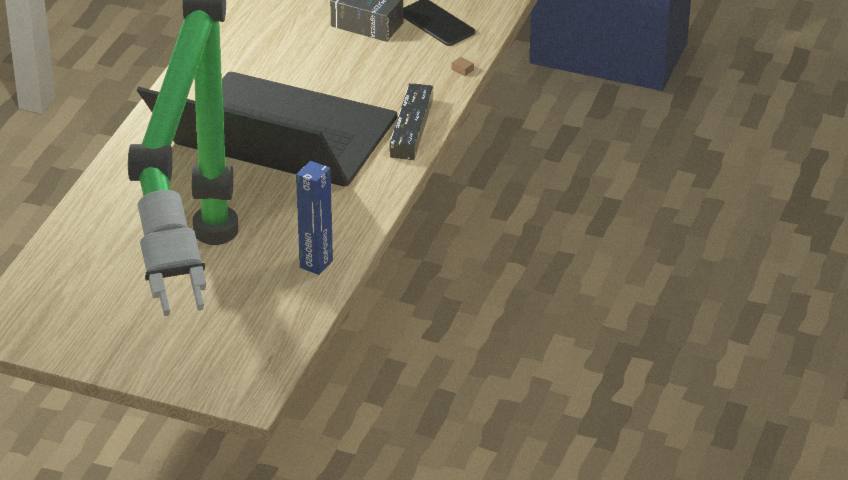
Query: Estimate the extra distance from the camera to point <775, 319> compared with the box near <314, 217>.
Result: roughly 3.5 ft
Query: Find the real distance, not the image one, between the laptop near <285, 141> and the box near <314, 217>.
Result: roughly 0.7 ft
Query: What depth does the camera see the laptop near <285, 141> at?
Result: roughly 14.3 ft
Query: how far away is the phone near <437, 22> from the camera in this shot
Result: roughly 16.0 ft
